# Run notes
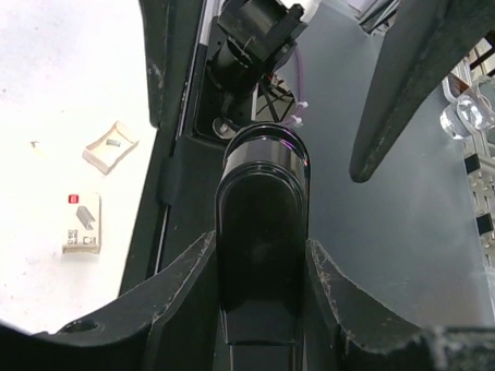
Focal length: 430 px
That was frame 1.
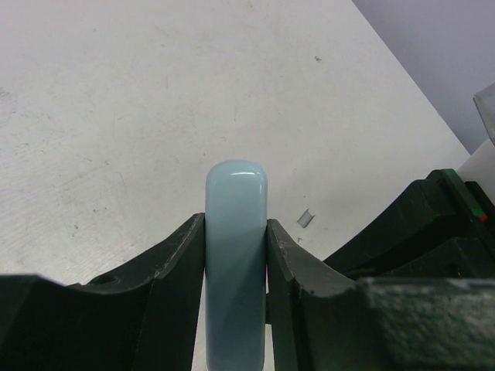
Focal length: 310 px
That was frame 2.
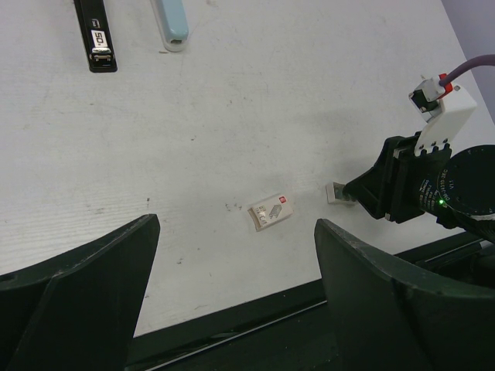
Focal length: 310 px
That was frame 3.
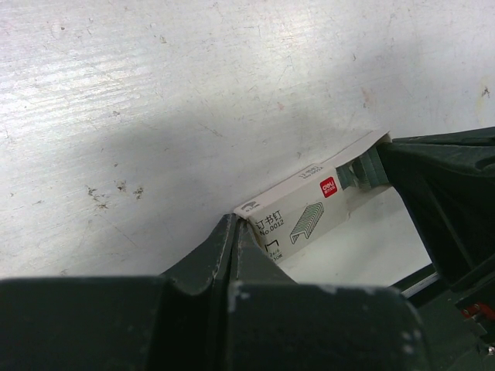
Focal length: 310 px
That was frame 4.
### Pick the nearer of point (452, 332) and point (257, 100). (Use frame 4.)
Point (257, 100)

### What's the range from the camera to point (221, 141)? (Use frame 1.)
51.1 cm

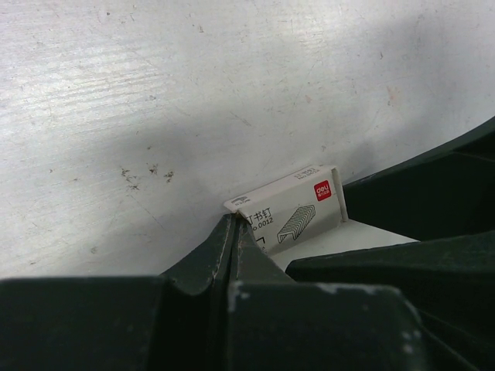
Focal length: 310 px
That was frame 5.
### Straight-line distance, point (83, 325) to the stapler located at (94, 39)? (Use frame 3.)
36.1 cm

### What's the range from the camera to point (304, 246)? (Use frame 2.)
39.7 cm

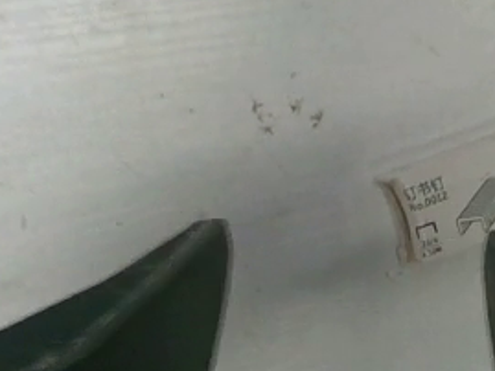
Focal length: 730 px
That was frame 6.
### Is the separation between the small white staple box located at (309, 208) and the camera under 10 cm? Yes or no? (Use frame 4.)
No

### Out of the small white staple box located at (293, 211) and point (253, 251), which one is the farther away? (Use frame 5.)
The small white staple box located at (293, 211)

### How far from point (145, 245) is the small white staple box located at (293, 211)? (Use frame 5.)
7.0 cm

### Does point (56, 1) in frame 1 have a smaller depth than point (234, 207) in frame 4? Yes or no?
No

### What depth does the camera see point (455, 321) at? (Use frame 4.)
23.8 cm

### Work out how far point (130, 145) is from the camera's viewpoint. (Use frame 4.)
12.9 cm

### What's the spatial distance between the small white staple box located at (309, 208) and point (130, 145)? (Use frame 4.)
8.7 cm

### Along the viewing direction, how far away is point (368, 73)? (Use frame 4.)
16.6 cm

